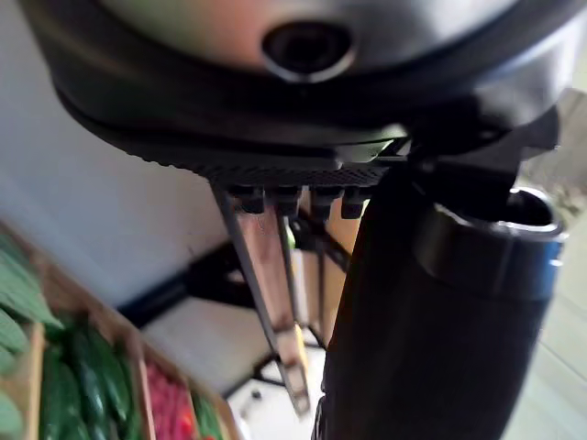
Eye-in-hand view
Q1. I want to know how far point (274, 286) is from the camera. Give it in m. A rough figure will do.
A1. 0.55 meters

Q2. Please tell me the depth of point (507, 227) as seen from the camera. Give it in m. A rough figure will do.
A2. 0.05 meters

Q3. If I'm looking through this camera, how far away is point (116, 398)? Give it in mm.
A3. 553 millimeters

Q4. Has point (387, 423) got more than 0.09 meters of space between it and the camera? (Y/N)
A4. N

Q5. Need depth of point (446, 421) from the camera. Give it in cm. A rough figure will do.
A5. 6 centimeters

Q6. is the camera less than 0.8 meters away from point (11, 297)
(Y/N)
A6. Y

